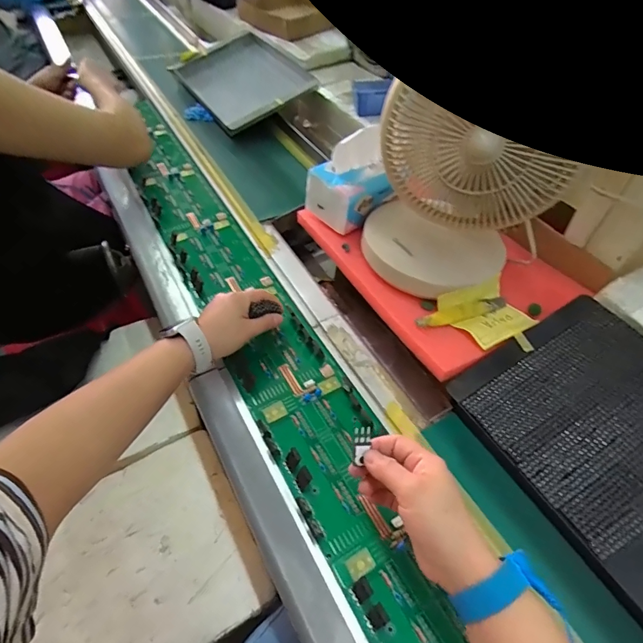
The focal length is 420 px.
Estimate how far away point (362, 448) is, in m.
0.350
